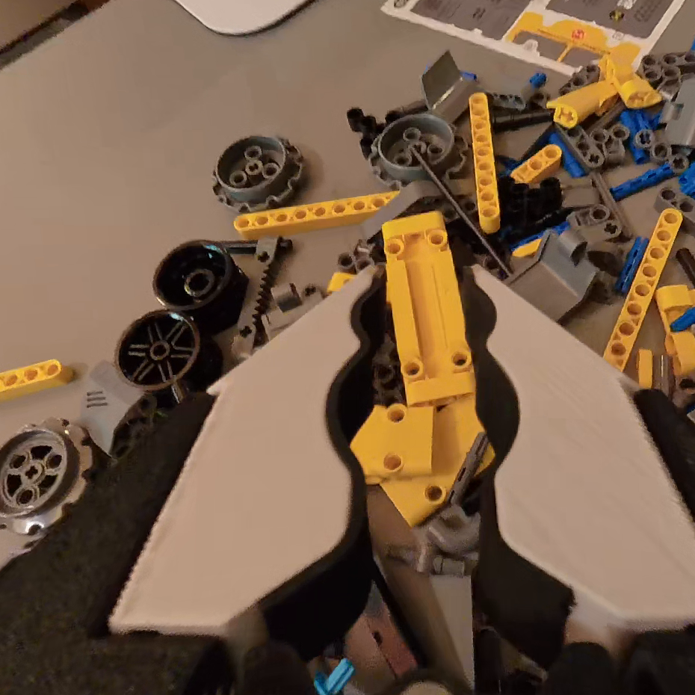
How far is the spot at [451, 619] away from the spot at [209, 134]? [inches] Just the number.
9
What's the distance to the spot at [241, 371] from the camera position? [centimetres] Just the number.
10
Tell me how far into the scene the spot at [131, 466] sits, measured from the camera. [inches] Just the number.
3
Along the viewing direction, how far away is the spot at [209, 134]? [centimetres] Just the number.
29
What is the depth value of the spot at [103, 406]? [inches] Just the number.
9
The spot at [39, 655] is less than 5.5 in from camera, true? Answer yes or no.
yes
